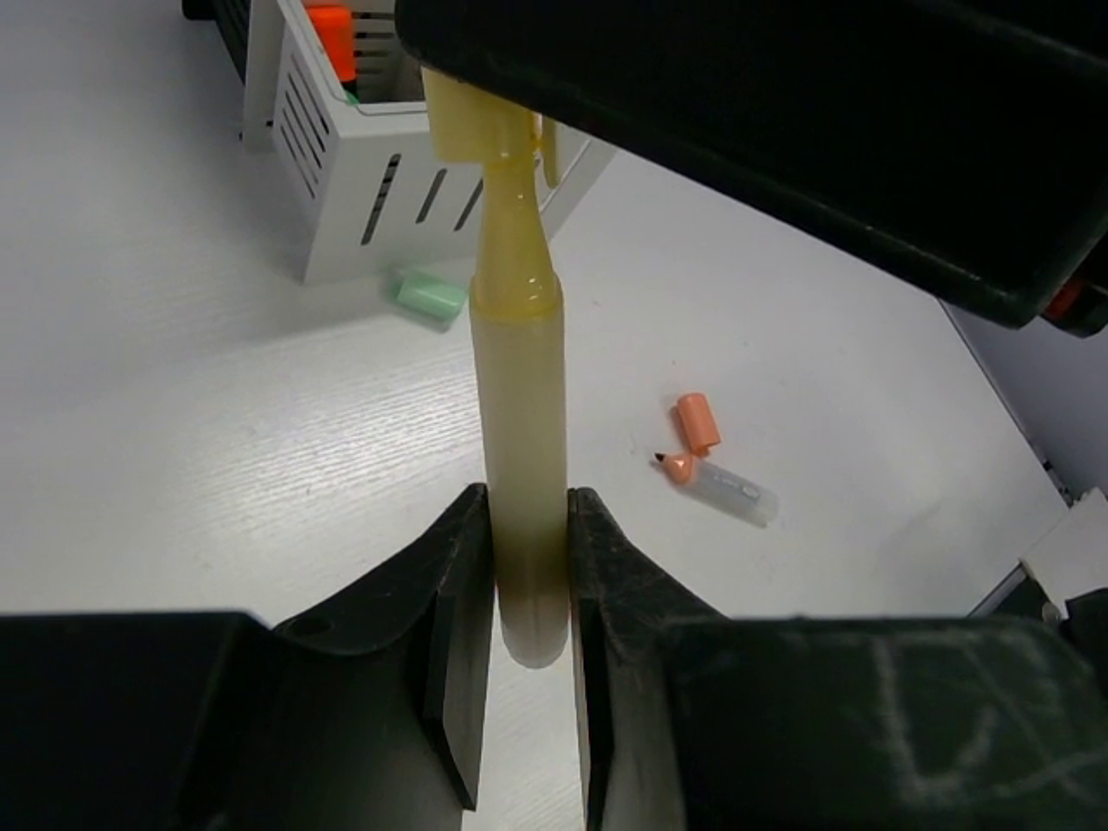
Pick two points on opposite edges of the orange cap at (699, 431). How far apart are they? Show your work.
True size ≈ 4.4 cm
Opposite edges: (687, 393), (707, 453)
Size in the image = √((707 − 687)² + (453 − 393)²) = 63 px
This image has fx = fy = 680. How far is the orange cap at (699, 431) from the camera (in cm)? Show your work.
Distance from the camera = focal length × true size ÷ size in the image = 680 × 4.4 ÷ 63 = 47.5 cm
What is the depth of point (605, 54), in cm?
7.3
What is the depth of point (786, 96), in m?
0.071
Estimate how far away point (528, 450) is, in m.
0.110
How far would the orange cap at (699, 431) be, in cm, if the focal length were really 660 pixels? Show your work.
Distance from the camera = focal length × true size ÷ size in the image = 660 × 4.4 ÷ 63 = 46.1 cm
